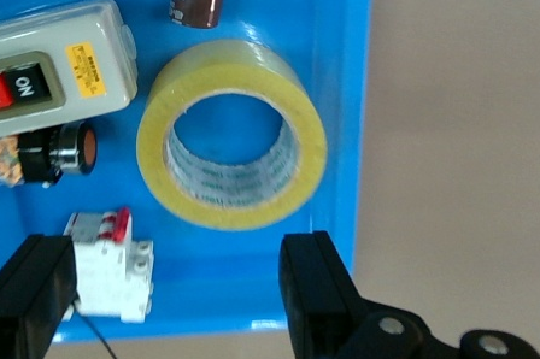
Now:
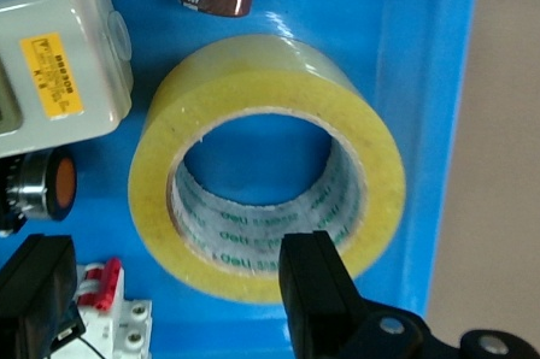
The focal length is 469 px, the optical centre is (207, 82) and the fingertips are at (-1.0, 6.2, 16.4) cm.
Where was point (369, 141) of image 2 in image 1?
[299, 111]
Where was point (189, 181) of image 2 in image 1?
[179, 146]
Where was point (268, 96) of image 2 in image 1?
[229, 82]
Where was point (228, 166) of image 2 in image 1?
[203, 130]
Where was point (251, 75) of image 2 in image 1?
[218, 67]
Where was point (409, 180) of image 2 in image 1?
[331, 138]
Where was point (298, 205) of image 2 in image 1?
[259, 164]
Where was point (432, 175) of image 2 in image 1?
[351, 134]
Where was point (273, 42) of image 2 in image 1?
[234, 44]
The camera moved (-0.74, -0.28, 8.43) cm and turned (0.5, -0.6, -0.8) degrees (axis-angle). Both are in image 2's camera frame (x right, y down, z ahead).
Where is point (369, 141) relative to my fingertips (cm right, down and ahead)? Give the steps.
In image 1: (299, 111)
Lens distortion: small
Without the rotation = (299, 111) rotated by (-0.5, 0.6, 0.8) degrees = (304, 116)
Parallax in x = 304 - 369 = -65 px
Pixels from centre = 304 - 207 = 97 px
Depth = (focal length * move right - pixels from centre * move ahead) / parallax = (469 * (-0.74) - 97 * 8.43) / (-65) = (-347.06 - 817.71) / (-65) = -1164.77 / (-65) = 17.9 cm
Right of the camera = (x - centre x) * depth / focal length = (369 - 207) * 17.9 / 469 = 6.2 cm
Down from the camera = (y - centre y) * depth / focal length = (141 - 82) * 17.9 / 469 = 2.3 cm
Offset = (right, down, depth) - fingertips = (6.2, 2.3, 17.9) - (-1.0, 6.2, 16.4) = (7.2, -3.9, 1.5) cm
Between the fingers? no
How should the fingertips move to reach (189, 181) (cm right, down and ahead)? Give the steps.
In image 1: (179, 146)
Lens distortion: small
Without the rotation = (179, 146) rotated by (-0.5, 0.6, 0.8) degrees = (183, 150)
Parallax in y = 150 - 181 = -31 px
Pixels from centre = 150 - 82 = 68 px
Depth = (focal length * move down - pixels from centre * move ahead) / parallax = (469 * (-0.28) - 68 * 8.43) / (-31) = (-131.32 - 573.24) / (-31) = -704.56 / (-31) = 22.7 cm
Right of the camera = (x - centre x) * depth / focal length = (189 - 207) * 22.7 / 469 = -0.9 cm
Down from the camera = (y - centre y) * depth / focal length = (181 - 82) * 22.7 / 469 = 4.8 cm
Offset = (right, down, depth) - fingertips = (-0.9, 4.8, 22.7) - (-1.0, 6.2, 16.4) = (0.1, -1.4, 6.3) cm
Between the fingers? no
